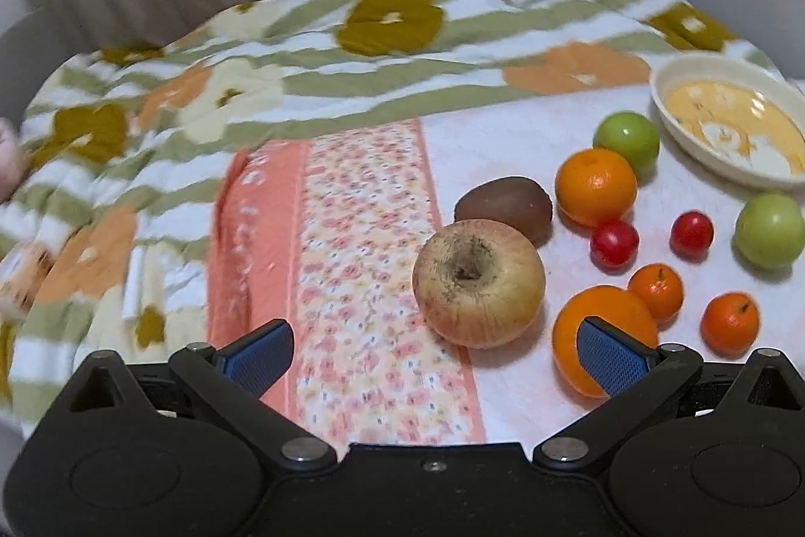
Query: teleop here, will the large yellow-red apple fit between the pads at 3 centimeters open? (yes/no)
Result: No.
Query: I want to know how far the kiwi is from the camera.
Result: 28.4 centimeters.
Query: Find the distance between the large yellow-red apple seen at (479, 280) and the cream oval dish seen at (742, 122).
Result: 33.5 centimeters.
